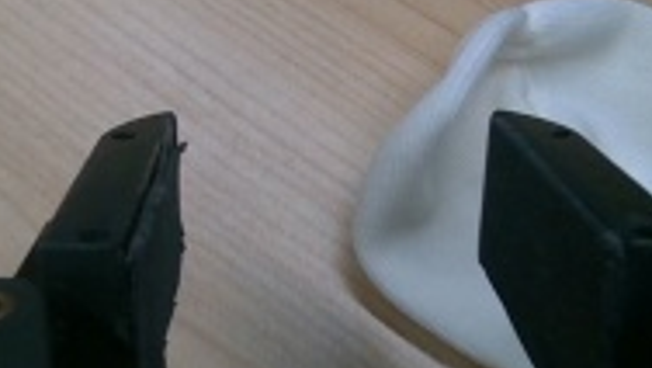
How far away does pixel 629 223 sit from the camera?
0.07 metres

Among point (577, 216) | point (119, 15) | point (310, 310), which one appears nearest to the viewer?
point (577, 216)

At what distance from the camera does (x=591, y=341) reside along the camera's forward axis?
0.250 feet

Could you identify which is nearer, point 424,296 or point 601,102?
point 424,296

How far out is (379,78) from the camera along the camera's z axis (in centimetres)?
15.7

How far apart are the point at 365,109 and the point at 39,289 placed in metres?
0.10

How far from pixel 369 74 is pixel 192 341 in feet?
0.21

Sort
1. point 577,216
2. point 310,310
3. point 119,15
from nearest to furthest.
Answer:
point 577,216, point 310,310, point 119,15

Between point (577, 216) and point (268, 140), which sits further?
point (268, 140)

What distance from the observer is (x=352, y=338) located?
132mm

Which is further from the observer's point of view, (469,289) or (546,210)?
(469,289)

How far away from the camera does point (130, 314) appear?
0.07m

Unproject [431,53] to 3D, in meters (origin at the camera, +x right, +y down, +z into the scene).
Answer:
(0.022, -0.028, 0.161)

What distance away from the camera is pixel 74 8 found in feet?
0.51

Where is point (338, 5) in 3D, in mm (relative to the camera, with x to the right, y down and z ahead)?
(3, -39, 164)

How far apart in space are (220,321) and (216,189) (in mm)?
25

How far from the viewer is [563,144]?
90 millimetres

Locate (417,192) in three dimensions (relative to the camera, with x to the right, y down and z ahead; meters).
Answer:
(0.017, 0.001, 0.146)

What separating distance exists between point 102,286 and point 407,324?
7.5 centimetres

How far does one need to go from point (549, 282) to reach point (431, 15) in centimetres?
9.5

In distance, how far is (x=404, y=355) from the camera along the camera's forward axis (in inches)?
5.18

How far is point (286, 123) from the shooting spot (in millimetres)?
149

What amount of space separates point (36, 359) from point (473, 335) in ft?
0.29
